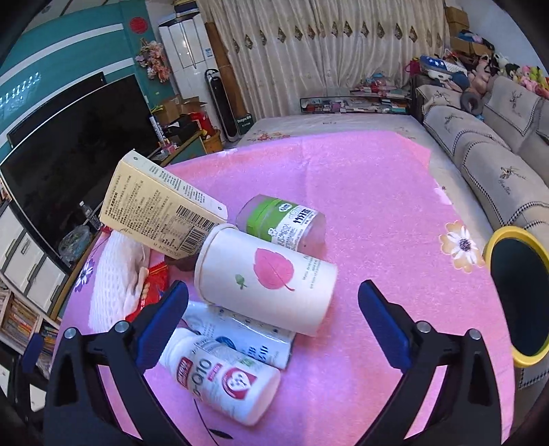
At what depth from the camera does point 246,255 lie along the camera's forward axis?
129 mm

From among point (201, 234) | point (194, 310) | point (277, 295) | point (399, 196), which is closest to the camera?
point (277, 295)

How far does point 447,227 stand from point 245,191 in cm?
26.7

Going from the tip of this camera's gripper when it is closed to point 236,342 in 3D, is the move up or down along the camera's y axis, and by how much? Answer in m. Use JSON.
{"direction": "down", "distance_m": 0.051}

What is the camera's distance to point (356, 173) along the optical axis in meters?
0.27

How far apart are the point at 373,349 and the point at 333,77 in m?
2.77

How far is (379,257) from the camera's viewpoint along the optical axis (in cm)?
18.0

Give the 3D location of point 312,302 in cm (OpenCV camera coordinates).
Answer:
(2.3, 4.6, 11.8)

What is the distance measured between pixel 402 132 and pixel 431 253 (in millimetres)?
1759

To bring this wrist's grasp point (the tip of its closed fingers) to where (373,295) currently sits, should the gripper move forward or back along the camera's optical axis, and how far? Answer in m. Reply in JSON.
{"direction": "back", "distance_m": 0.040}

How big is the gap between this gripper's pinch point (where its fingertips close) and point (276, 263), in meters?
0.01

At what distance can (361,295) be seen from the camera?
102mm

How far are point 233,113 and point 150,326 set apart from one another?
8.506ft

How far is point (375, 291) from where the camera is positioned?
0.09m

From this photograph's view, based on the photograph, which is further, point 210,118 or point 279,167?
point 210,118

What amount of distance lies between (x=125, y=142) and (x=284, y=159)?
1759 mm

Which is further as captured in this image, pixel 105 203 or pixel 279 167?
pixel 279 167

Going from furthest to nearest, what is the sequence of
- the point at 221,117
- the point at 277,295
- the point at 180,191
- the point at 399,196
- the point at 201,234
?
1. the point at 221,117
2. the point at 399,196
3. the point at 201,234
4. the point at 180,191
5. the point at 277,295

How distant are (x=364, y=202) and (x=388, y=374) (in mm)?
185

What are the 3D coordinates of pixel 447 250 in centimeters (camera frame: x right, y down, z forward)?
(17.9, 2.7, 15.9)

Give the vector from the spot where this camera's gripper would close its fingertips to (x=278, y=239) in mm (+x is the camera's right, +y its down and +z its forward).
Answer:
(3, -25, 38)

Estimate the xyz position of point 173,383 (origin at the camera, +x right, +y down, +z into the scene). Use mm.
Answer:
(-87, 140, 131)

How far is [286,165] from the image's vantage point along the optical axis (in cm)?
31.3

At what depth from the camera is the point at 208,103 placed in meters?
2.02

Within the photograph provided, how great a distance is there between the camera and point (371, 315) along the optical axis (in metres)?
0.09

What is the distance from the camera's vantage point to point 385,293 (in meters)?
0.15

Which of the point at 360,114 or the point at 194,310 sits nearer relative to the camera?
the point at 194,310
